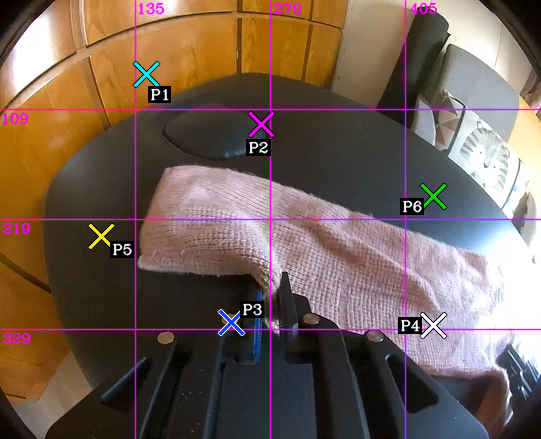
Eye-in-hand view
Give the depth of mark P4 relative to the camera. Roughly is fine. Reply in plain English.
The distance from the camera to mark P4 is 0.11 meters.
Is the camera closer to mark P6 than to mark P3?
nope
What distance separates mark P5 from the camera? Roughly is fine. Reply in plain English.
In camera coordinates, mark P5 has a depth of 0.15 meters.
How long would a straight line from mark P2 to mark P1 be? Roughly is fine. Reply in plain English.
Mark P2 and mark P1 sit about 0.26 meters from each other.
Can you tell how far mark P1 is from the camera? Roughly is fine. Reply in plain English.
From the viewpoint of this photo, mark P1 is 0.26 meters away.
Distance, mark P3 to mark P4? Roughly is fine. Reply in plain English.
Measured point to point, mark P3 and mark P4 are 0.16 meters apart.
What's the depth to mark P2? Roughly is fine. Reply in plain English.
The camera's distance to mark P2 comes out to 0.26 meters.
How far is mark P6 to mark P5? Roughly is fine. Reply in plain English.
Mark P6 and mark P5 are 0.38 meters apart.
